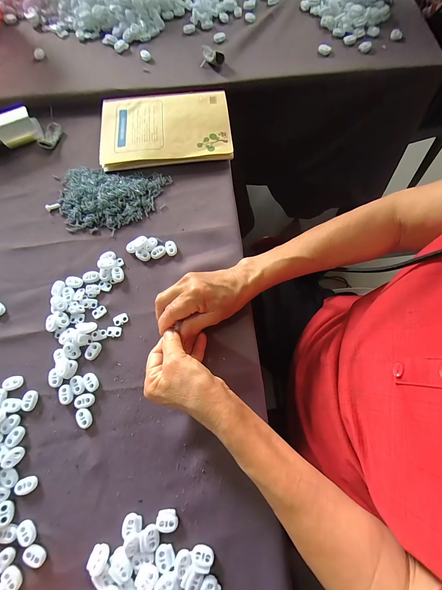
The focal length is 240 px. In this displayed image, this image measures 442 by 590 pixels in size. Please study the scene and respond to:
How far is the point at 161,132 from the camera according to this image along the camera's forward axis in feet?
1.290

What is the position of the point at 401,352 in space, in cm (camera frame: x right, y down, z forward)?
(16.7, 5.3, 21.9)

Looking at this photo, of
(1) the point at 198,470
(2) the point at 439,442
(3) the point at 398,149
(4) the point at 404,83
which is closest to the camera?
(2) the point at 439,442

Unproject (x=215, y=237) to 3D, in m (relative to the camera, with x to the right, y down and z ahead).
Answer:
(-0.008, -0.084, 0.354)

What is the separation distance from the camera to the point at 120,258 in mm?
351

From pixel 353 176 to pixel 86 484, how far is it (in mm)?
851

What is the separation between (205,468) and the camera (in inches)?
10.64

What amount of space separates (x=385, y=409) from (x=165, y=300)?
0.244 m

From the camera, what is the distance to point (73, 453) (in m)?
0.283

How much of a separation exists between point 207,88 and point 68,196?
0.988 ft

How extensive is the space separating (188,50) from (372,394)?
628 millimetres

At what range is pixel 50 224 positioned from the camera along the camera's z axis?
0.376 m

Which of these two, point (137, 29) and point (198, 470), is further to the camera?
point (137, 29)

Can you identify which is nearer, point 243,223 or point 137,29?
point 137,29

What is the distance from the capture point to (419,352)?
20.1cm

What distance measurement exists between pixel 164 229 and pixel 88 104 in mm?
292

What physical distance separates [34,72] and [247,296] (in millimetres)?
593

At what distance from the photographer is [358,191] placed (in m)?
0.735

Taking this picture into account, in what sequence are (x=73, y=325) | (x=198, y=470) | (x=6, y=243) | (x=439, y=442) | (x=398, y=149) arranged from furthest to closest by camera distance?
1. (x=398, y=149)
2. (x=6, y=243)
3. (x=73, y=325)
4. (x=198, y=470)
5. (x=439, y=442)

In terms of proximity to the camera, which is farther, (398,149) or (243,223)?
(243,223)

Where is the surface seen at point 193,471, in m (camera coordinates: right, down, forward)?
(-0.030, 0.196, 0.270)

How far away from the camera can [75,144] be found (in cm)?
42.0

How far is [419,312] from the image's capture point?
0.703 ft
